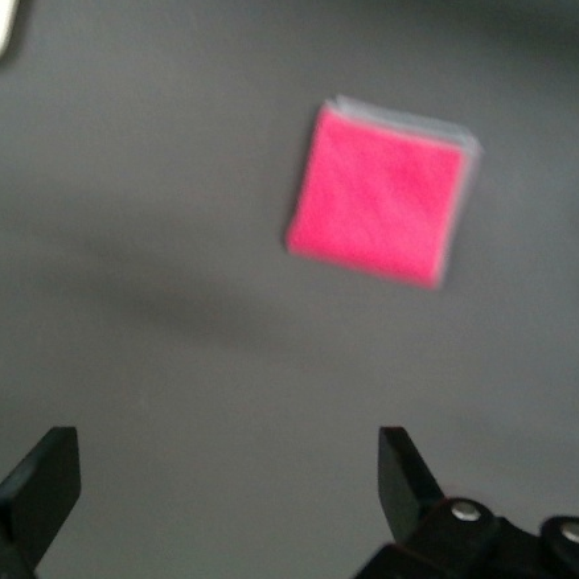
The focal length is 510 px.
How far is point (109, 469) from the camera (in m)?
0.494
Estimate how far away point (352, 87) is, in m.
0.395
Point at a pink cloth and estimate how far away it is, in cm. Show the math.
Position in the image: (382, 192)
Opposite edges: (306, 171), (456, 211)
Apparent size = sqrt((456 - 306)^2 + (211 - 171)^2) = 155 px
True size: about 11.9 cm
Distance = focal length * true size / apparent size = 510 * 11.9 / 155 = 39.2 cm
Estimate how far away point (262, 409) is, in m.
0.461
